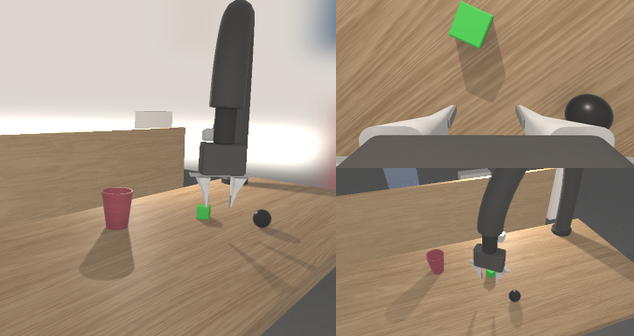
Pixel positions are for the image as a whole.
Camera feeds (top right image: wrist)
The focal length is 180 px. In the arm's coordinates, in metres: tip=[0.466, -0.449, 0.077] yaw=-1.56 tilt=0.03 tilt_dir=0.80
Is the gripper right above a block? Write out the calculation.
Block: pixel (471, 25)
Going straight down, the gripper lands at: (486, 94)
Offset right in the image ≈ -0.012 m
Offset up in the image ≈ 0.065 m
Image right, in the arm's axes = (cos(yaw), sin(yaw)) = (cos(-1.56), sin(-1.56)) = (0.011, -1.000)
Image up, in the arm's axes = (-sin(yaw), cos(yaw)) = (1.000, 0.011)
Move = offset right × image right + offset up × image up = -0.012 × (0.011, -1.000) + 0.065 × (1.000, 0.011) = (0.065, 0.013) m
New position = tip + move = (0.466, -0.449) + (0.065, 0.013) = (0.531, -0.436) m
Distance to move = √(0.065² + 0.013²) = 0.066 m
Lined up (within 0.02 m)? 0.066 ≥ 0.02, so no
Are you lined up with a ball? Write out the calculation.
Ball: pixel (589, 111)
Going straight down, the gripper lands at: (486, 94)
Offset right in the image ≈ 0.088 m
Offset up in the image ≈ -0.004 m
Image right, in the arm's axes = (cos(yaw), sin(yaw)) = (cos(-1.56), sin(-1.56)) = (0.011, -1.000)
Image up, in the arm's axes = (-sin(yaw), cos(yaw)) = (1.000, 0.011)
Move = offset right × image right + offset up × image up = 0.088 × (0.011, -1.000) + (-0.004) × (1.000, 0.011) = (-0.003, -0.088) m
New position = tip + move = (0.466, -0.449) + (-0.003, -0.088) = (0.463, -0.537) m
Distance to move = √((-0.003)² + (-0.088)²) = 0.088 m
Lined up (within 0.02 m)? 0.088 ≥ 0.02, so no
